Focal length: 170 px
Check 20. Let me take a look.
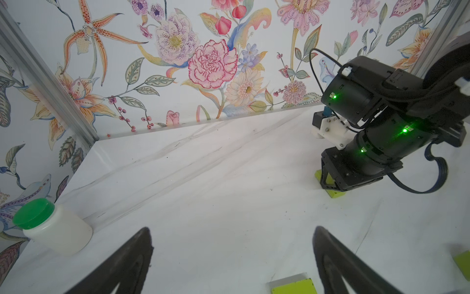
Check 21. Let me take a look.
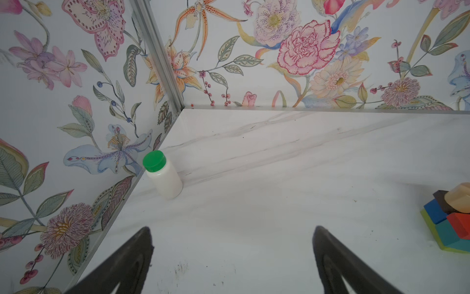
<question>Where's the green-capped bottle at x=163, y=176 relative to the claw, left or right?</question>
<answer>left</answer>
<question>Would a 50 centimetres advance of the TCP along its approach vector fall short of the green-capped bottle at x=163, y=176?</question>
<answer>no</answer>
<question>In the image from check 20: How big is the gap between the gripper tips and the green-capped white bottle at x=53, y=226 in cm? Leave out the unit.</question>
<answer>32.6</answer>
